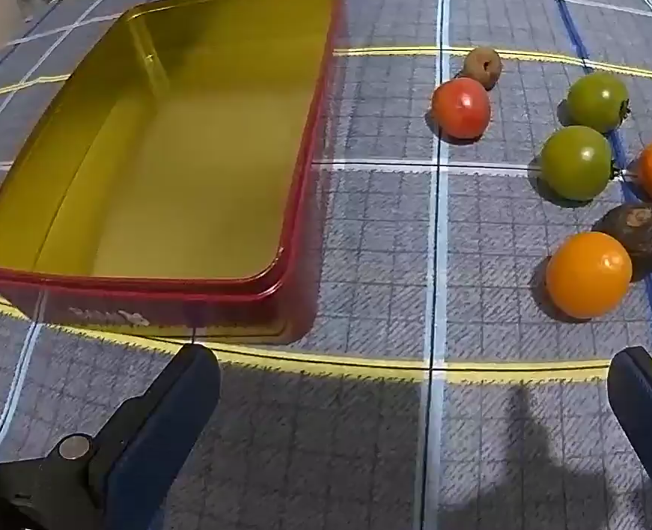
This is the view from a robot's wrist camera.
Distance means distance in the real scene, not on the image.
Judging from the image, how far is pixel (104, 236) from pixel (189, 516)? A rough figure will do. 16 centimetres
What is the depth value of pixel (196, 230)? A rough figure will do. 23 centimetres
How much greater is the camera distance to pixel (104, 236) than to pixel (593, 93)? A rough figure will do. 4 centimetres
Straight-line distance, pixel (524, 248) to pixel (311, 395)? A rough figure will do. 11 centimetres
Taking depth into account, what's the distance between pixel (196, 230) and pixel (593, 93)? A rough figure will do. 22 centimetres
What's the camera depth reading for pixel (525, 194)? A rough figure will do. 21 centimetres
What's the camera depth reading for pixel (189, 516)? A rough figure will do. 16 centimetres
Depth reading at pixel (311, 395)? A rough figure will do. 18 centimetres
